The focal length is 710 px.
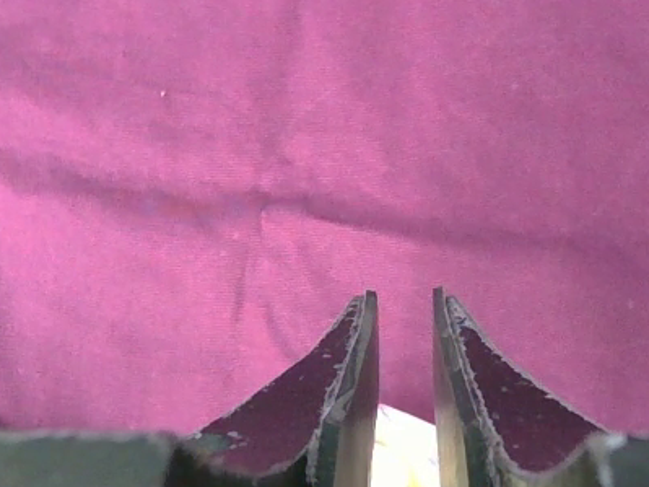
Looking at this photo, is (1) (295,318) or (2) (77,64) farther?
(2) (77,64)

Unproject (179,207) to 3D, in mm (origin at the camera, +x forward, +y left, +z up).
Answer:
(265, 52, 13)

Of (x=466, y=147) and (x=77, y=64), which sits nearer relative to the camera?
(x=466, y=147)

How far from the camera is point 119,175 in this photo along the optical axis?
27.3cm

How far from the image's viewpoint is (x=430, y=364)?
0.760 feet

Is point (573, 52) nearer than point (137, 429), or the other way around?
point (573, 52)

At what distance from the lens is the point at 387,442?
22.1cm

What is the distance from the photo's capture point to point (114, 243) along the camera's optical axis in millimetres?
272

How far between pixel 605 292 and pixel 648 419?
1.63 inches

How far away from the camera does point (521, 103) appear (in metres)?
0.228

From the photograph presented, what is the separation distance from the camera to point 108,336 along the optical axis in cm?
27.1

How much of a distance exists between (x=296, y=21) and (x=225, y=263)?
9.0 cm

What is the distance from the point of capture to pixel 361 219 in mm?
242

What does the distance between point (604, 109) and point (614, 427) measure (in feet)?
0.333

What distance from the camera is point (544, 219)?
22.3 centimetres

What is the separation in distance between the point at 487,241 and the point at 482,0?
0.271 ft

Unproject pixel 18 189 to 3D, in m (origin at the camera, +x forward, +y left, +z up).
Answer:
(0.287, 0.117, 0.021)

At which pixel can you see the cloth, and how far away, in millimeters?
[409, 33], 241 millimeters
